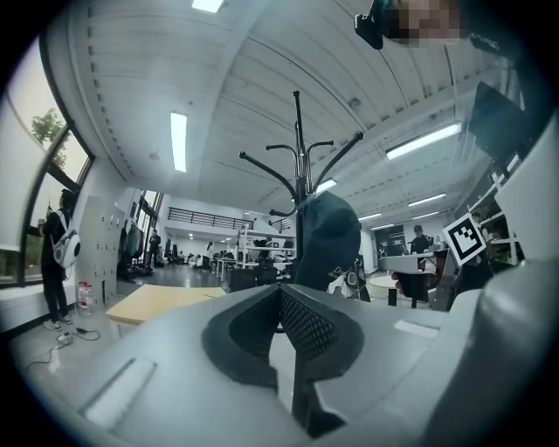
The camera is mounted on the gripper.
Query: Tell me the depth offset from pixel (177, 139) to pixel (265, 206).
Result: Pixel (265, 206) is farther by 2.63 metres.
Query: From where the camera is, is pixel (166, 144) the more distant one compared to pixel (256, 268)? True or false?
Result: false
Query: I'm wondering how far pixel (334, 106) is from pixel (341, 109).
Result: Around 0.10 metres.
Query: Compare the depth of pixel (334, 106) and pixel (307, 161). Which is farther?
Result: Pixel (334, 106).
